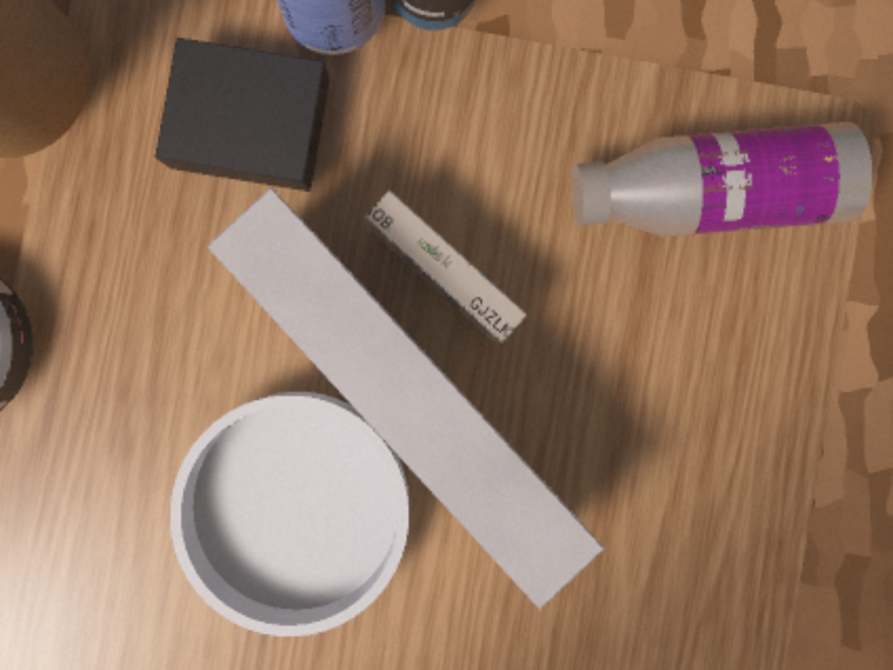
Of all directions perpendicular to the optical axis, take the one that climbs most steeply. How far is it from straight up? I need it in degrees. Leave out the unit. 88
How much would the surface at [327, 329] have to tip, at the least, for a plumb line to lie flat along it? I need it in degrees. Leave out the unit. 90
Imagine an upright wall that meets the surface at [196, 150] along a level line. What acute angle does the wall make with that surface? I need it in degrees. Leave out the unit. 89
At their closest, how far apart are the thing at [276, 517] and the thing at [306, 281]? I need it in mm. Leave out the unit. 6
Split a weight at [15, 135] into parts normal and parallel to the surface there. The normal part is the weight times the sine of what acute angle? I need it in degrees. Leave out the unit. 3
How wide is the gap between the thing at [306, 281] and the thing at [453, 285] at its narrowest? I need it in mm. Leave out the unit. 22
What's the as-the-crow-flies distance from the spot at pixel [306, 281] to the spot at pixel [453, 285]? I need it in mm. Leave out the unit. 75
